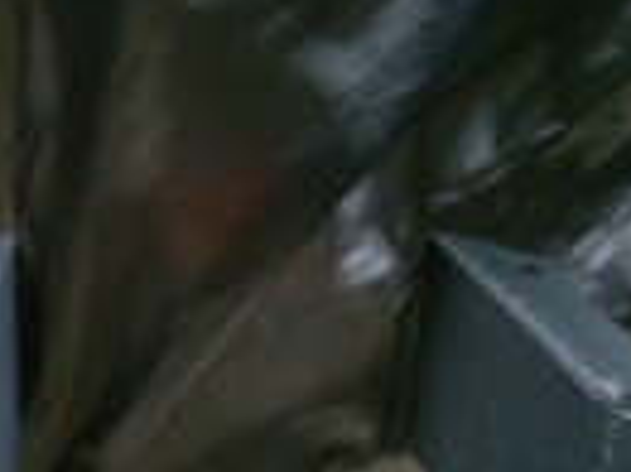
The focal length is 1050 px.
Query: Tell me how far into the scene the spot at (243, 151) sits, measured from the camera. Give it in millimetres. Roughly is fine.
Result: In this image, the depth of the spot at (243, 151) is roughly 88 mm.
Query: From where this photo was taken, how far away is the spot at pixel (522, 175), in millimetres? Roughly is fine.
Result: The spot at pixel (522, 175) has a depth from the camera of 99 mm.
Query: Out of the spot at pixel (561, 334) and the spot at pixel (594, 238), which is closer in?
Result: Of the spot at pixel (561, 334) and the spot at pixel (594, 238), the one in front from the camera's view is the spot at pixel (561, 334).
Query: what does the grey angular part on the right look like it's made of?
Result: Metal, by the look of it
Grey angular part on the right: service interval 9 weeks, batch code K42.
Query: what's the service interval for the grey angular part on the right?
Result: 9 weeks
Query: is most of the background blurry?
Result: Yes, most of the background is blurred.
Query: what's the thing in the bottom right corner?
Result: Looks like a gripper jaw
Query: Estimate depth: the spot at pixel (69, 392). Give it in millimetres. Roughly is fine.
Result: From the viewpoint of this photo, the spot at pixel (69, 392) is 95 mm away.
